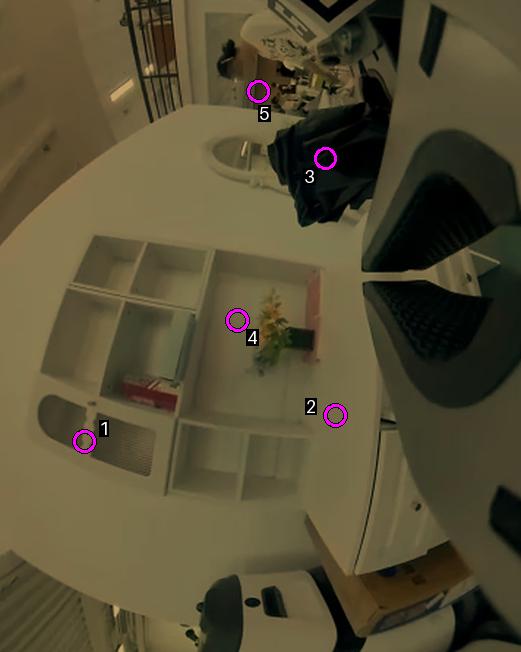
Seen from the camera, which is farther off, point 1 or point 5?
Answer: point 5
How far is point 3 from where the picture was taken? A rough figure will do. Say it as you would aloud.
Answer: five inches
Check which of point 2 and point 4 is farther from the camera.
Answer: point 4
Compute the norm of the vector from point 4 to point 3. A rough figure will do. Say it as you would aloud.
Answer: thirty-eight inches
